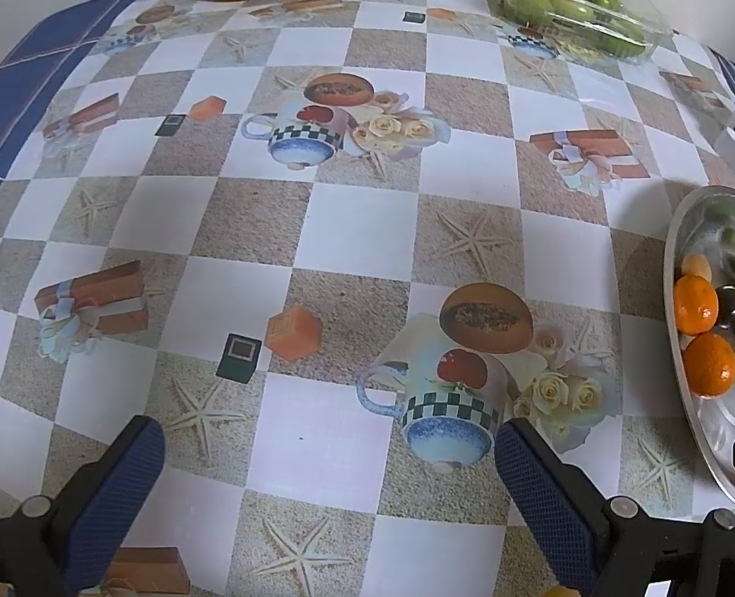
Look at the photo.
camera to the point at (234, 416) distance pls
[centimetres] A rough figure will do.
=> It's 20 centimetres away.
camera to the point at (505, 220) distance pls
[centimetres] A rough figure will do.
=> Around 25 centimetres.
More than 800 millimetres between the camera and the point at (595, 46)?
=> no
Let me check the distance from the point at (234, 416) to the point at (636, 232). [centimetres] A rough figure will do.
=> Looks like 28 centimetres.
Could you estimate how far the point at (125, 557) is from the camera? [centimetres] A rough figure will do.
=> About 17 centimetres from the camera.
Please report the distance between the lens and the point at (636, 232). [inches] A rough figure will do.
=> The point at (636, 232) sits about 10 inches away.
